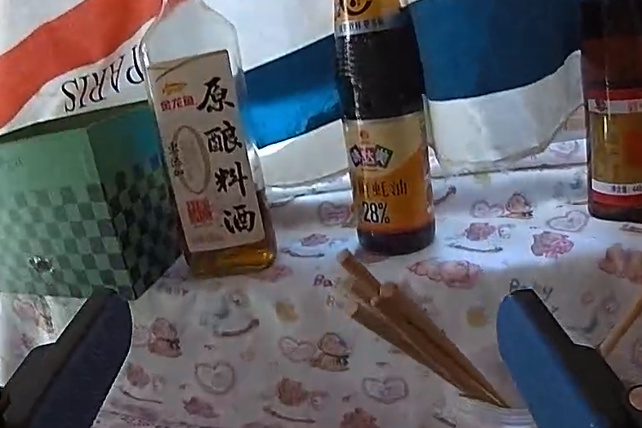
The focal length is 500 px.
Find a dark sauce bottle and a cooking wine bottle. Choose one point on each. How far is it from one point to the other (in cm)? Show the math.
Dark sauce bottle: at (381, 95), depth ≈ 33.0 cm
Cooking wine bottle: at (210, 127), depth ≈ 34.0 cm
Difference in the image plane ≈ 11.8 cm
Depth difference = 34.0 − 33.0 = 1.0 cm
Total distance = √(difference in the image plane² + depth difference²) = √(11.8² + 1.0²) = 11.8 cm
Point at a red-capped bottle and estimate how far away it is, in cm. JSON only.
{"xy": [622, 62], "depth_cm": 29.9}
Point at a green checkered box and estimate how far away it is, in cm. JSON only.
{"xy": [63, 209], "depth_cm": 33.4}
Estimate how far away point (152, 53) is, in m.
0.335
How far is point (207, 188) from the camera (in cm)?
34.9
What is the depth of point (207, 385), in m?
0.367
